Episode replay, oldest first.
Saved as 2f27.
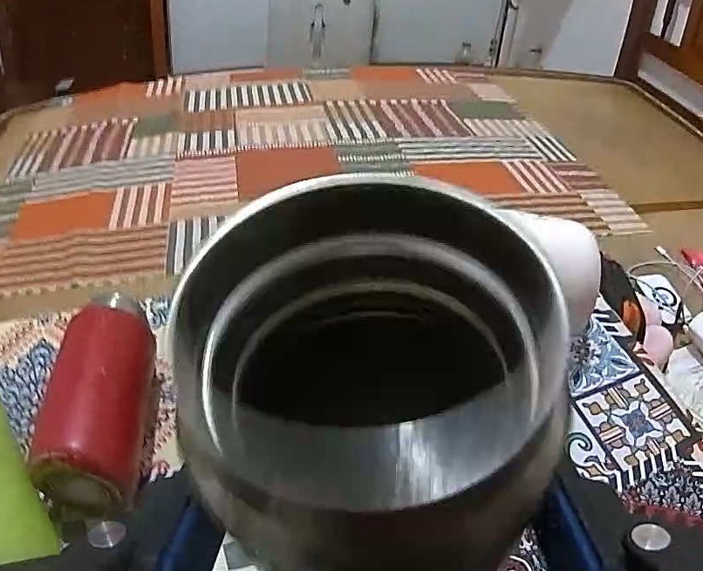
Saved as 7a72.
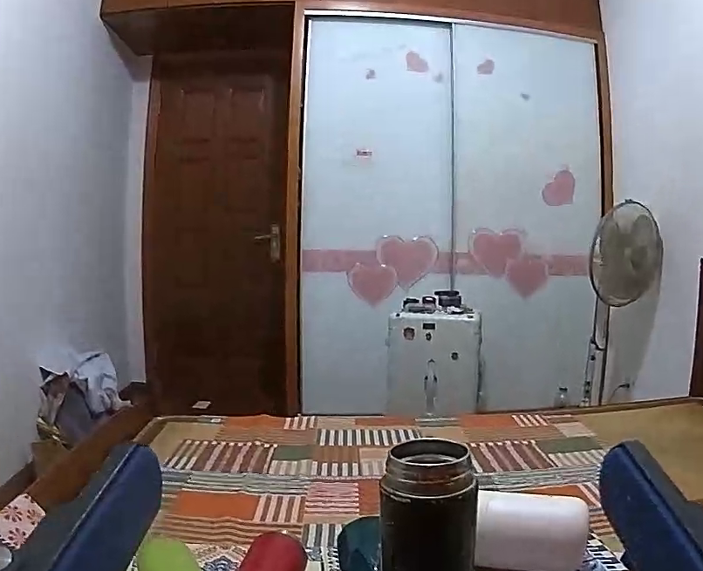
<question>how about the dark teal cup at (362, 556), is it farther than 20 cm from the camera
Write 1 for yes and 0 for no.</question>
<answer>1</answer>
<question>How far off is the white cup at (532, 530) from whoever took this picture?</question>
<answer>46.7 cm</answer>
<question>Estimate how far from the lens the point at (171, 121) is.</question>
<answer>294.3 cm</answer>
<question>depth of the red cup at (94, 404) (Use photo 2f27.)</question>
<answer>24.6 cm</answer>
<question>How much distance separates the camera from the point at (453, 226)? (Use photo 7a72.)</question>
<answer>243.5 cm</answer>
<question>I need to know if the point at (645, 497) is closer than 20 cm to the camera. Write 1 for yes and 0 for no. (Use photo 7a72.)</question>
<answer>1</answer>
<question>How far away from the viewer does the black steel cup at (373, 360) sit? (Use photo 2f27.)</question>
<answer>11.9 cm</answer>
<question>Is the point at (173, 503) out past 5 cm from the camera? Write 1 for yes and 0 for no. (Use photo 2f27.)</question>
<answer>1</answer>
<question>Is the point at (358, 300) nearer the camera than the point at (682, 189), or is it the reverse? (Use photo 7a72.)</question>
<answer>The point at (682, 189)</answer>
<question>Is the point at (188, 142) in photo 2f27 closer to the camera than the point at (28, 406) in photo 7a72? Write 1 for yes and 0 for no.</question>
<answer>1</answer>
